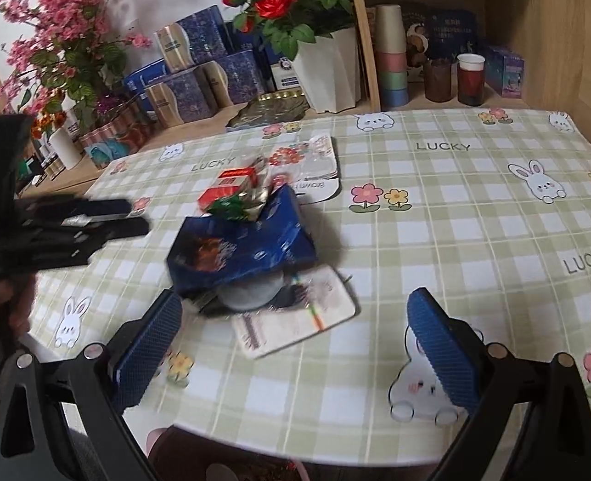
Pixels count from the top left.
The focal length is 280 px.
How far would I have to move to get from the surface at (418, 11) to the green-checked cloth seen at (479, 213) in a straight line? Not visible? Then just say "skip".
Answer:
About 588 mm
How far from the camera would you say the surface at (432, 94) is?
Answer:
About 537 mm
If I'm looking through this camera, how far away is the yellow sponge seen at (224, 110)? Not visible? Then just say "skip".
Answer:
skip
